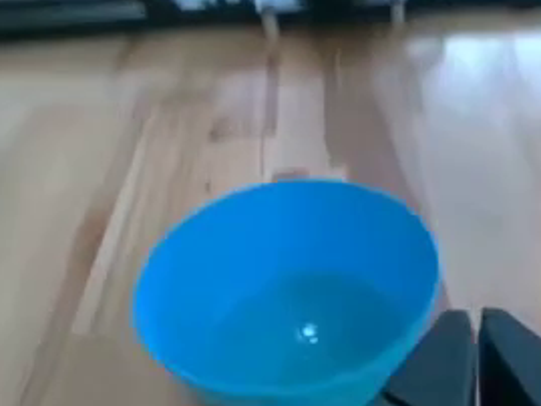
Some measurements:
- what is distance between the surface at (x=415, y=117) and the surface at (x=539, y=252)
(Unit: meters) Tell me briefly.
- About 0.147 m.
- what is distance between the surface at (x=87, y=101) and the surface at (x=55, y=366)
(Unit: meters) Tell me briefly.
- About 0.250 m.
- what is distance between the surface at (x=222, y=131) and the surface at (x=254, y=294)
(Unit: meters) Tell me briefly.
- About 0.169 m.
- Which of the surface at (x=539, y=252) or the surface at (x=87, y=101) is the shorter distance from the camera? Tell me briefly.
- The surface at (x=539, y=252), I think.
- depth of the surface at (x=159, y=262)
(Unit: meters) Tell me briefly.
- Looks like 0.279 m.
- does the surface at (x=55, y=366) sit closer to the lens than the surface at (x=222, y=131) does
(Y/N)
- Y
